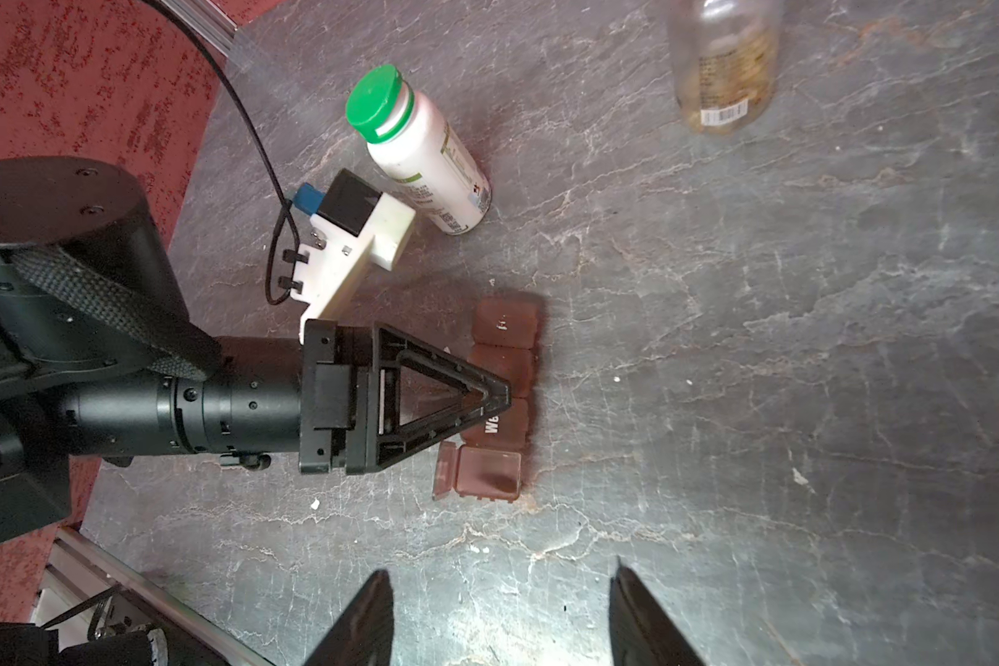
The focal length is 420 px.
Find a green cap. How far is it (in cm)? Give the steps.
Pixel: (376, 92)
Edges: (355, 129), (403, 81)
Apparent span = √((403 - 355)² + (129 - 81)²) = 68 px
Actual span ≈ 3.7 cm
Depth = focal length × actual span / apparent span = 420 × 3.7 / 68 = 22.9 cm
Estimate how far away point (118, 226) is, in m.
0.145
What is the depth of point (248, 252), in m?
0.477
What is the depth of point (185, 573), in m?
0.394
